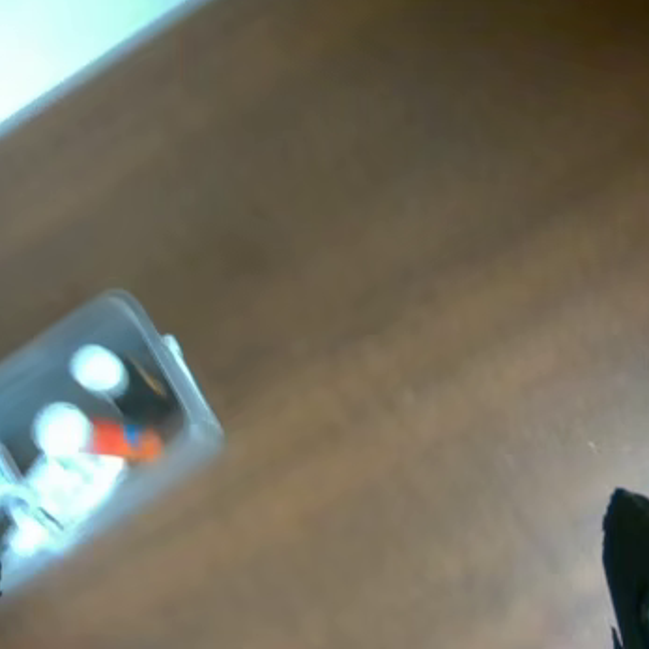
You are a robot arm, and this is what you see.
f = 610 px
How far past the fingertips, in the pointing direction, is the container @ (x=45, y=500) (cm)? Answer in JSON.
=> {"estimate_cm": 30.3}
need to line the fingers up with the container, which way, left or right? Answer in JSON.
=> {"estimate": "left"}
